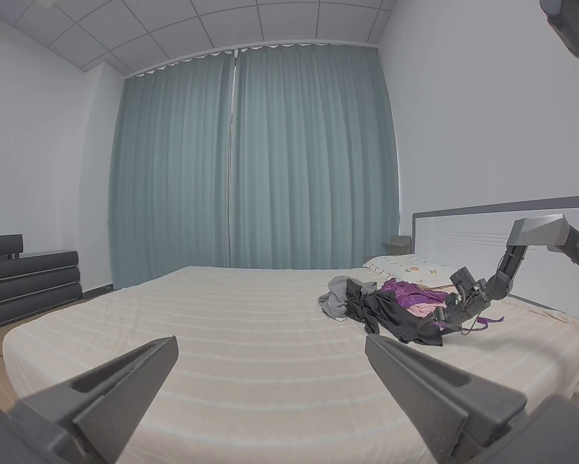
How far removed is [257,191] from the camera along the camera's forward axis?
194.5 centimetres

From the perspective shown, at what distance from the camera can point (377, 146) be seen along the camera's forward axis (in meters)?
1.925

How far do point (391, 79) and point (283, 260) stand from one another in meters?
2.206

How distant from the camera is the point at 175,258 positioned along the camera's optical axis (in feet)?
6.449

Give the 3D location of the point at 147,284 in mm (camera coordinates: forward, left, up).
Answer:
(1039, 852, -312)

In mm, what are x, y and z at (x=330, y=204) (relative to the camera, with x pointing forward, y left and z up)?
(1940, -392, 265)

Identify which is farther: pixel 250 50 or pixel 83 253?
pixel 250 50

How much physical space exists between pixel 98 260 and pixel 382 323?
2.824 meters

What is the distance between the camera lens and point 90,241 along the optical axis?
170.0 cm

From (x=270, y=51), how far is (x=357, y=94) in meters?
1.114

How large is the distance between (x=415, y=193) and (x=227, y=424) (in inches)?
77.11

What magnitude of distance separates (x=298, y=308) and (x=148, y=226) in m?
2.006

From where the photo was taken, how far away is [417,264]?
3.886 ft

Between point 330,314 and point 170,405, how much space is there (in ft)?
1.881

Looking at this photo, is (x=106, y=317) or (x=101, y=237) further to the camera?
(x=101, y=237)

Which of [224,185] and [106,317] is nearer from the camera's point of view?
[106,317]

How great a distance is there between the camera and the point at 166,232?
1963 mm

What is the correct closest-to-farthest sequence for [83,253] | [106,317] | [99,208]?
1. [106,317]
2. [83,253]
3. [99,208]

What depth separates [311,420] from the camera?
273 mm

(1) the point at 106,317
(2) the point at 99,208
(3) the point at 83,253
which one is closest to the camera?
(1) the point at 106,317

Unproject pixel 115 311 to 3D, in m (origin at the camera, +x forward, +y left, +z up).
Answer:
(0.610, 0.689, -0.313)

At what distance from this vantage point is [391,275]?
121.1 cm

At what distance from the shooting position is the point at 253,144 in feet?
6.349
